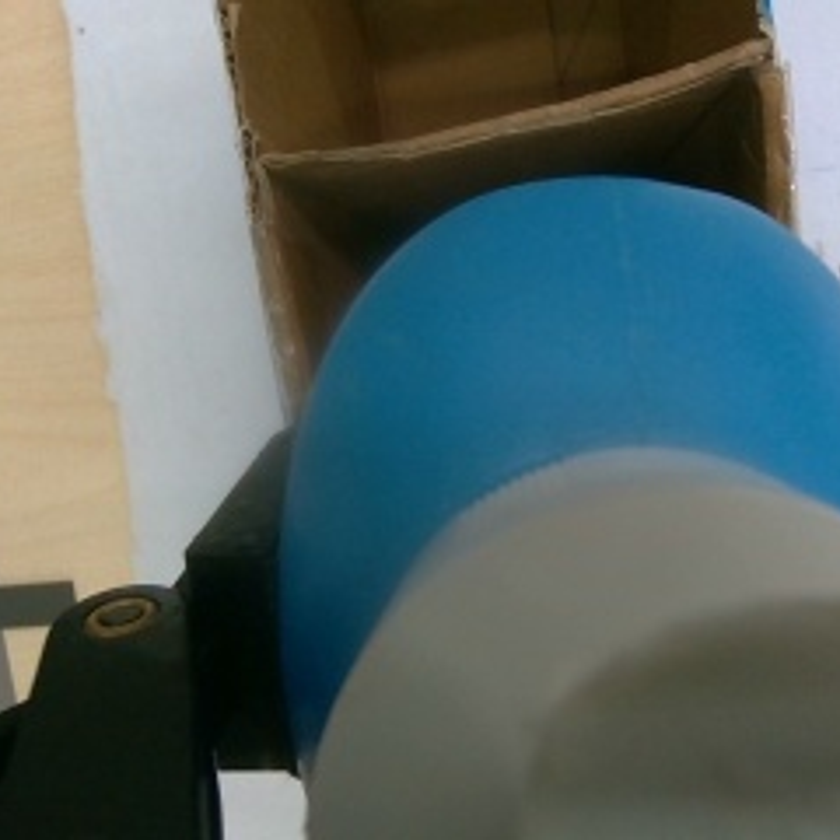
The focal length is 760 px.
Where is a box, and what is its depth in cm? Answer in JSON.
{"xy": [421, 103], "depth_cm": 29.5}
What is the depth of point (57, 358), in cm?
34.2
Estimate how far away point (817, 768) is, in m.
0.052
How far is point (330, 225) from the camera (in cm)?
17.9
